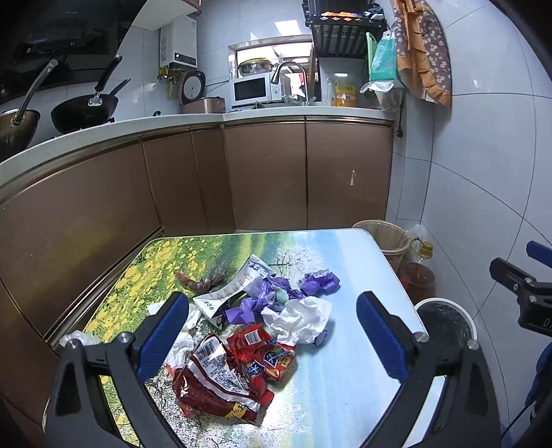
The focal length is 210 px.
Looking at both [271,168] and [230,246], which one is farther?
[271,168]

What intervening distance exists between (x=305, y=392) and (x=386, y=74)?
3.210 ft

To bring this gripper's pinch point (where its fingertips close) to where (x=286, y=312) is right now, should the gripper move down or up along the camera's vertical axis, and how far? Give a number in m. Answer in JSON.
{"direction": "down", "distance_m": 0.063}

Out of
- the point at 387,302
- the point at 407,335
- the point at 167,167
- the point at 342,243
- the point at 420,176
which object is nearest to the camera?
the point at 407,335

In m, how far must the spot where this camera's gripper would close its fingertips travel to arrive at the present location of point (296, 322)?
0.132

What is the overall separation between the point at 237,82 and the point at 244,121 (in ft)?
2.287

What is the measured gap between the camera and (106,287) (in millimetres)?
437

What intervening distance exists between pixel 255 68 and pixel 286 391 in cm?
185.2

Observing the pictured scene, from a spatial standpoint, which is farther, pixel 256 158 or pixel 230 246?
pixel 256 158

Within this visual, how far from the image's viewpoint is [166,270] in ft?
1.351

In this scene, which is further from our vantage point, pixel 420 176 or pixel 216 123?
pixel 216 123

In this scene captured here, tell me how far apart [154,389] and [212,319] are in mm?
136

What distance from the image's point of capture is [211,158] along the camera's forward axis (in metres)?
0.982

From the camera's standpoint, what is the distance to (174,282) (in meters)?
0.378

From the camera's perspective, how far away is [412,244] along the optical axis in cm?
64.8

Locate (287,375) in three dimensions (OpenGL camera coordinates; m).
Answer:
(0.018, -0.173, -0.213)

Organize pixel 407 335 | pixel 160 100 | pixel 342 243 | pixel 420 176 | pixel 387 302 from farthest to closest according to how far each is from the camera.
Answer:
pixel 160 100, pixel 420 176, pixel 342 243, pixel 387 302, pixel 407 335

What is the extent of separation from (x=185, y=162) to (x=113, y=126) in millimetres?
389

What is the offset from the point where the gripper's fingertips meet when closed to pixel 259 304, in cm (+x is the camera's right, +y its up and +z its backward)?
(-1.8, -6.3, -14.3)

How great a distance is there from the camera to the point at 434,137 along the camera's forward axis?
0.658 meters

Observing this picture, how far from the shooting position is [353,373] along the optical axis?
20.2 centimetres

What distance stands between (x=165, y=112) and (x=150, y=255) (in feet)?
4.284

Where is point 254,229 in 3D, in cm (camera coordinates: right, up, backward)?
(-11.8, 1.5, -132.5)

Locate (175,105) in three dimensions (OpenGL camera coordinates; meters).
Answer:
(-0.760, 0.992, -1.314)

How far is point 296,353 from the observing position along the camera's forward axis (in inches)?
9.49

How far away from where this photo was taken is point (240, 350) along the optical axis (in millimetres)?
212

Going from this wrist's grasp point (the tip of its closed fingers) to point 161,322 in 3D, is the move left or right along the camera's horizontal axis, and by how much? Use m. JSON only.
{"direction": "left", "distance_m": 0.049}
